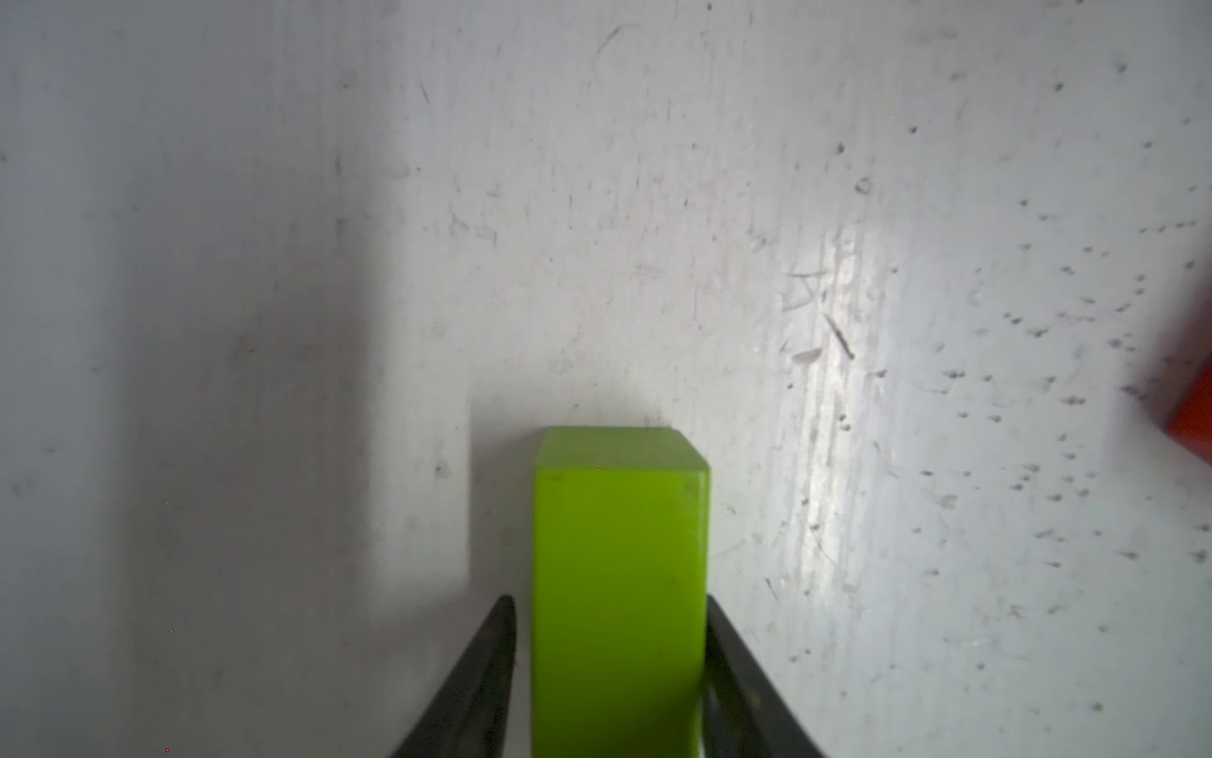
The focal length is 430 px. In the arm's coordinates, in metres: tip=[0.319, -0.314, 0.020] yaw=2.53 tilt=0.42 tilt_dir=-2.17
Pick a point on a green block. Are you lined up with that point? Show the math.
Green block: at (620, 482)
Where the gripper would land: (604, 611)
Gap right in the picture ~ 0.003 m
Gap up in the picture ~ 0.034 m
Picture right, in the arm's axes = (cos(yaw), sin(yaw)) = (cos(2.53), sin(2.53)) = (-0.819, 0.574)
Picture up, in the arm's axes = (-sin(yaw), cos(yaw)) = (-0.574, -0.819)
Move = gap right * picture right + gap up * picture up = 0.003 * (-0.819, 0.574) + 0.034 * (-0.574, -0.819) = (-0.022, -0.026) m
Target = tip + move = (0.319, -0.314) + (-0.022, -0.026) = (0.297, -0.340) m
Distance to move = sqrt((-0.022)**2 + (-0.026)**2) = 0.034 m
Lined up (within 0.02 m)? 0.034 >= 0.02, so no
